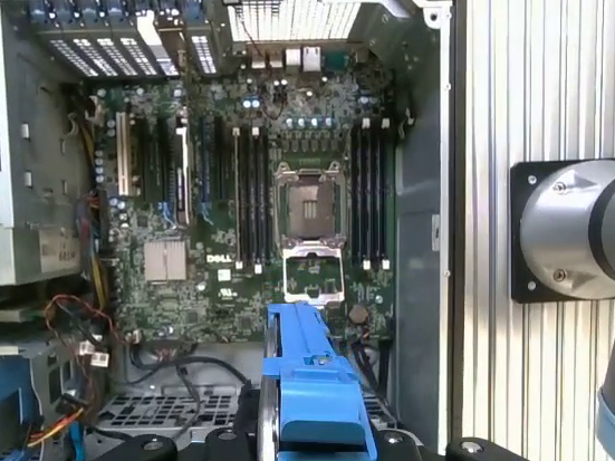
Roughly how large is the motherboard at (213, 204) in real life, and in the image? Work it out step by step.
Real span: about 31.7 cm
Endpoints: (102, 206), (392, 201)
Span in pixels = sqrt((392 - 102)^2 + (206 - 201)^2) = 290 px
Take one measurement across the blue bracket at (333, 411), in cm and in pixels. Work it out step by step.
Real span: about 2.1 cm
Endpoints: (279, 417), (365, 408)
Span in pixels = sqrt((365 - 279)^2 + (417 - 408)^2) = 86 px
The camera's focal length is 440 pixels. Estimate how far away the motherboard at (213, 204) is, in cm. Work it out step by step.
Depth = focal length * real span / span in pixels = 440 * 31.7 / 290 = 48.1 cm
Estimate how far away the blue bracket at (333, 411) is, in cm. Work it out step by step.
Depth = focal length * real span / span in pixels = 440 * 2.1 / 86 = 10.7 cm
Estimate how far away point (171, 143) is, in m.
0.478
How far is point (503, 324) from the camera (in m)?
0.519
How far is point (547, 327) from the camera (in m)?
0.520
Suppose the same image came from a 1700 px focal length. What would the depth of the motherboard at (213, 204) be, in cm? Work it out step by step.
Depth = focal length * real span / span in pixels = 1700 * 31.7 / 290 = 185.8 cm
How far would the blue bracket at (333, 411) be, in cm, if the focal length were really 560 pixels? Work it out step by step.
Depth = focal length * real span / span in pixels = 560 * 2.1 / 86 = 13.7 cm
